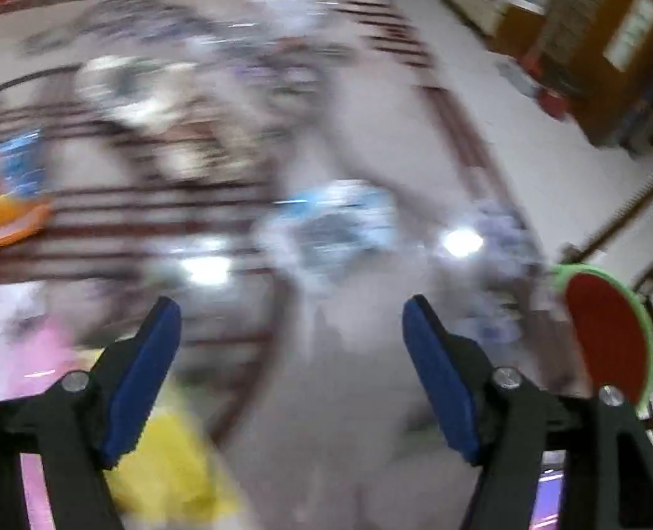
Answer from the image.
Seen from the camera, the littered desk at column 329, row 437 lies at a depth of 0.23 metres.
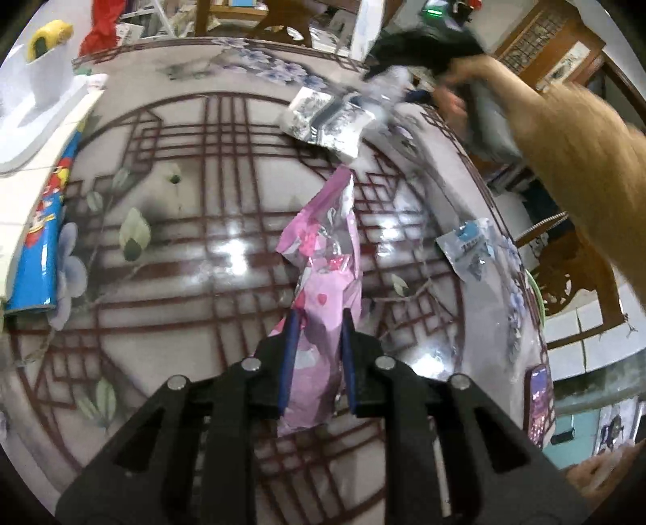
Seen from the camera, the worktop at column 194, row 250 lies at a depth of 0.15 metres.
